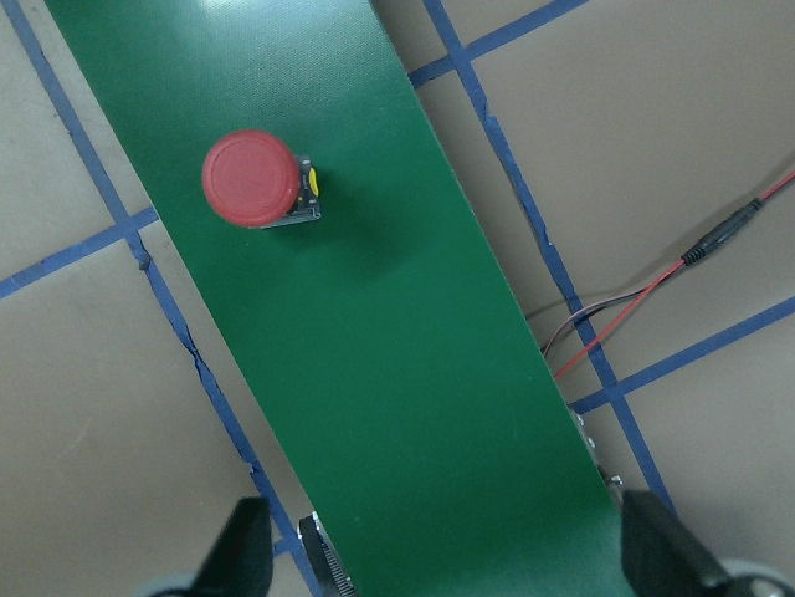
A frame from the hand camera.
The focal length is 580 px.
To slide the red button located at (250, 173) away from the green conveyor belt located at (370, 322), which way do I push it, right or left, from the camera's view? -> Left
If the photo were rotated 180 degrees, which side would the red button located at (250, 173) end up on, right or left? -> Right
Suppose a haze effect is added that grows stronger toward the bottom of the picture; which of the green conveyor belt located at (370, 322) or the red button located at (250, 173) looks hazier? -> The green conveyor belt
